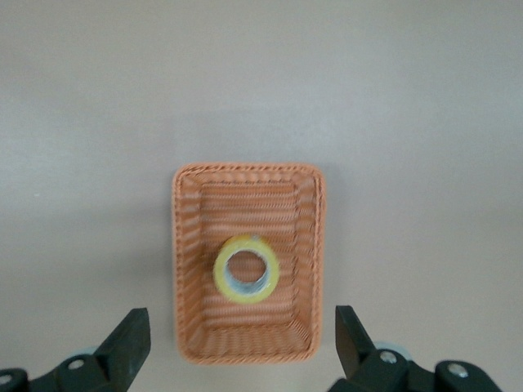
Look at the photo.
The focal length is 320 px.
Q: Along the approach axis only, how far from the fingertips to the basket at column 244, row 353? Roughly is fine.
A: 0.35m
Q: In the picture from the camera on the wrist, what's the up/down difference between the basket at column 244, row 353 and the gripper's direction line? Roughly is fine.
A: down: 0.25m
